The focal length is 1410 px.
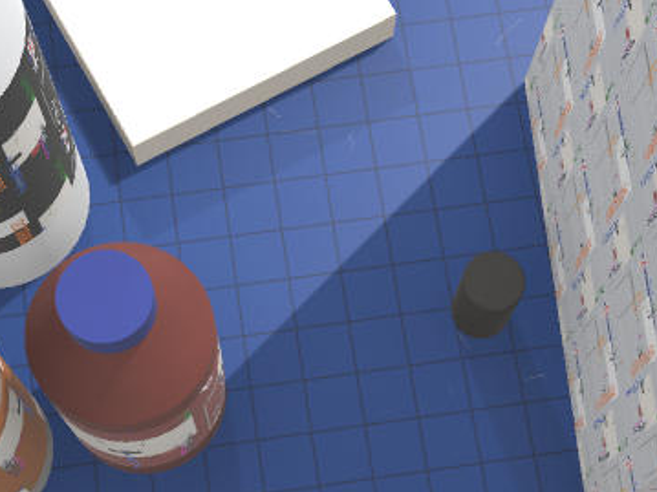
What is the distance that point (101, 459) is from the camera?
0.55 m

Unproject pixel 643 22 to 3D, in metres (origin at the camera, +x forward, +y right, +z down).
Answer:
(0.427, 0.095, -0.067)

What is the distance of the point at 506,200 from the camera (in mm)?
590

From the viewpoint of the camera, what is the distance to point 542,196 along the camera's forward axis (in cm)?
58.8

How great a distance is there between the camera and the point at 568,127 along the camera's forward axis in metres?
0.53

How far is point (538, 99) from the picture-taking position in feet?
1.91

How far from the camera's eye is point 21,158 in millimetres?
478

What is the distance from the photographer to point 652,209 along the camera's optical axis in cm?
43.1

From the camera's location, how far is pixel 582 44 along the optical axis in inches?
19.76

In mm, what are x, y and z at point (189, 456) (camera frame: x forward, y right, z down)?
(545, -54, 82)
